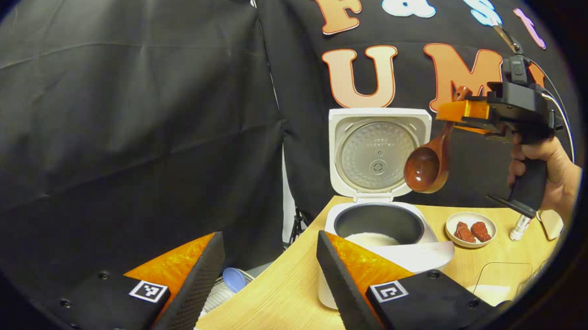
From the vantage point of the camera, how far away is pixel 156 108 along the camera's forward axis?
497 millimetres

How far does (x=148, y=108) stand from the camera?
476 mm

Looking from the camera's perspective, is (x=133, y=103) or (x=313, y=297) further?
(x=133, y=103)

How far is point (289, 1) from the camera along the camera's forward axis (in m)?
0.817

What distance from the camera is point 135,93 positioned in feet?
1.420

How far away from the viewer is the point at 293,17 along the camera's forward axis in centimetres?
86.5

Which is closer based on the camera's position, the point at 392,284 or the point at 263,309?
the point at 392,284

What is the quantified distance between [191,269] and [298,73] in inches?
41.63

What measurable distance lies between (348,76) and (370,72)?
108mm

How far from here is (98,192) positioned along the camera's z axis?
0.379 meters

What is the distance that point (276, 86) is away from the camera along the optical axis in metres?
1.027

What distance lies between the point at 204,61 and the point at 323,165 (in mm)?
806

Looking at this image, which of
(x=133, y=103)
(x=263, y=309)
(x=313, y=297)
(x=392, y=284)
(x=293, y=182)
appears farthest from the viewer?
(x=293, y=182)

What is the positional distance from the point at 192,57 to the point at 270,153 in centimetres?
63.7

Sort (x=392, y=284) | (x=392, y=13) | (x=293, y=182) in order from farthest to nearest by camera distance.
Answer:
(x=293, y=182), (x=392, y=13), (x=392, y=284)

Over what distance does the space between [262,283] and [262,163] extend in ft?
2.166

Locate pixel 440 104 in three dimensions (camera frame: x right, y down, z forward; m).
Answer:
(0.583, -0.253, 0.642)

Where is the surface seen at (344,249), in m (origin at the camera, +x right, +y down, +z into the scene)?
(0.035, 0.063, 0.125)

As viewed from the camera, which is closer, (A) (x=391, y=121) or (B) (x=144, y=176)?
(A) (x=391, y=121)

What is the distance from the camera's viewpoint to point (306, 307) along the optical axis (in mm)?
350

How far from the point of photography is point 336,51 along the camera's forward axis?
81.4 cm

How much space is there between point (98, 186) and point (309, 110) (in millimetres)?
962

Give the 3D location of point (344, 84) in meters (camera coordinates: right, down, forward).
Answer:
(0.237, -0.404, 0.860)
